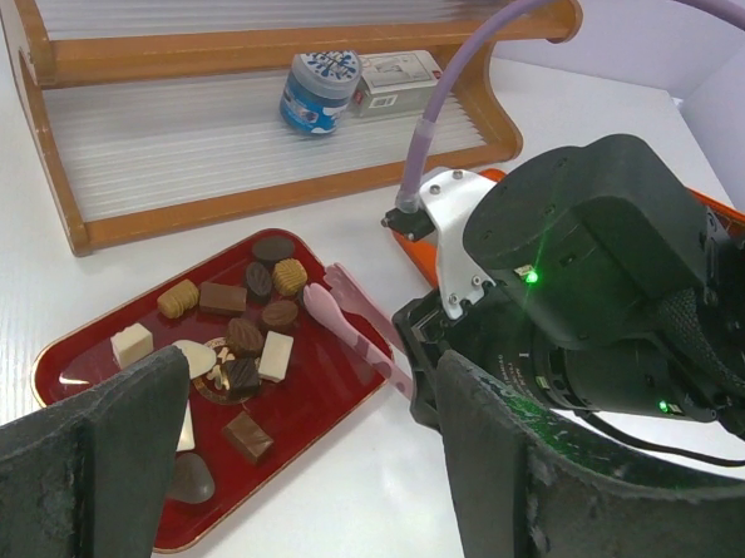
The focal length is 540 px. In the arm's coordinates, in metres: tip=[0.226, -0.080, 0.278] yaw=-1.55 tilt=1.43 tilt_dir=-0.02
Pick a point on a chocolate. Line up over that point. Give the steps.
Chocolate: at (242, 431)
Where the gripper would land: (198, 502)
Gap right in the image: about 0.025 m
Gap up in the image: about 0.050 m
Image right, in the arm's axes = (cos(yaw), sin(yaw)) = (cos(-1.55), sin(-1.55)) = (0.021, -1.000)
Image up, in the arm's axes = (-sin(yaw), cos(yaw)) = (1.000, 0.021)
Move = gap right * image right + gap up * image up = 0.025 * (0.021, -1.000) + 0.050 * (1.000, 0.021) = (0.051, -0.024) m
Target = tip + move = (0.226, -0.080) + (0.051, -0.024) = (0.277, -0.104) m
Length of the move = sqrt(0.051^2 + (-0.024)^2) = 0.056 m
Lined up already (within 0.02 m)? 0.056 >= 0.02, so no
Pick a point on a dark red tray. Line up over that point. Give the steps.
Dark red tray: at (299, 406)
Where the gripper would land: (198, 502)
Gap right in the image: about 0.070 m
Gap up in the image: about 0.078 m
Image right, in the arm's axes = (cos(yaw), sin(yaw)) = (cos(-1.55), sin(-1.55)) = (0.021, -1.000)
Image up, in the arm's axes = (-sin(yaw), cos(yaw)) = (1.000, 0.021)
Move = gap right * image right + gap up * image up = 0.070 * (0.021, -1.000) + 0.078 * (1.000, 0.021) = (0.079, -0.068) m
Target = tip + move = (0.226, -0.080) + (0.079, -0.068) = (0.305, -0.148) m
Length of the move = sqrt(0.079^2 + (-0.068)^2) = 0.104 m
Lined up already (within 0.02 m)? 0.104 >= 0.02, so no
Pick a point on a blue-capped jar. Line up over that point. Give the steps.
Blue-capped jar: at (324, 72)
Where the gripper would land: (198, 502)
Gap right in the image: about 0.054 m
Gap up in the image: about 0.361 m
Image right, in the arm's axes = (cos(yaw), sin(yaw)) = (cos(-1.55), sin(-1.55)) = (0.021, -1.000)
Image up, in the arm's axes = (-sin(yaw), cos(yaw)) = (1.000, 0.021)
Move = gap right * image right + gap up * image up = 0.054 * (0.021, -1.000) + 0.361 * (1.000, 0.021) = (0.362, -0.046) m
Target = tip + move = (0.226, -0.080) + (0.362, -0.046) = (0.588, -0.126) m
Length of the move = sqrt(0.362^2 + (-0.046)^2) = 0.365 m
Lined up already (within 0.02 m)? 0.365 >= 0.02, so no
